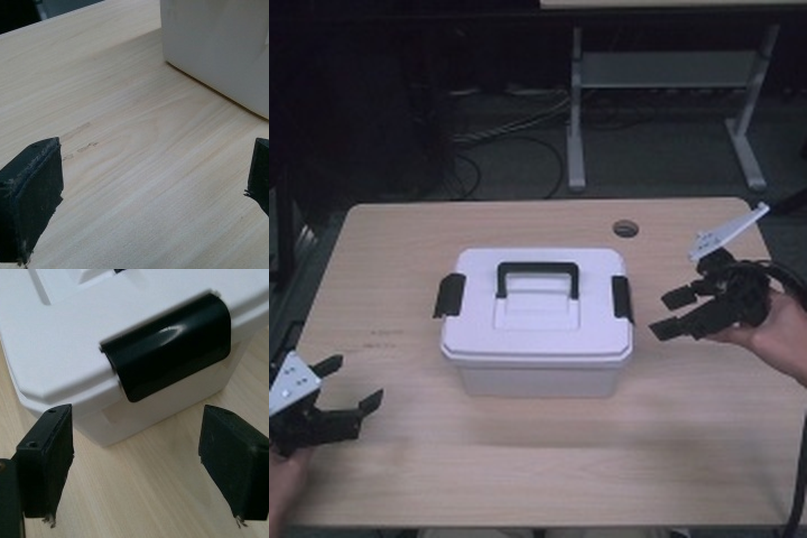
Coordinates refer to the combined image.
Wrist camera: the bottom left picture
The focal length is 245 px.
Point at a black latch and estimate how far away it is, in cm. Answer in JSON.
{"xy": [167, 345], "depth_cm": 12.8}
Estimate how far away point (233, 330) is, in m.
0.14
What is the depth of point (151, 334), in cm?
12.9
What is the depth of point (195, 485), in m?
0.23
